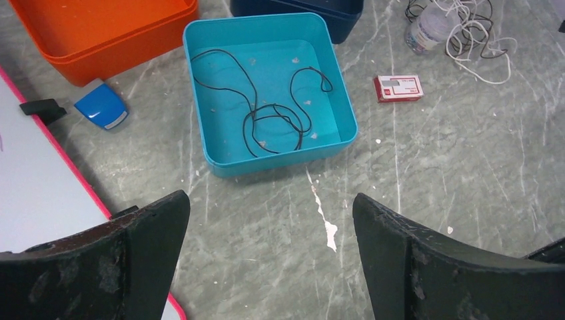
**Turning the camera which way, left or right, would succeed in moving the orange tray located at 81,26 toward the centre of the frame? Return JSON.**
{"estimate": "left"}

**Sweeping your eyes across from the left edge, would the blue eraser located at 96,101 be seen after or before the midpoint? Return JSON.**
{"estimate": "before"}

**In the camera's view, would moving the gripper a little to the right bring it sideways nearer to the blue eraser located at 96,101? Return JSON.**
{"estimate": "no"}

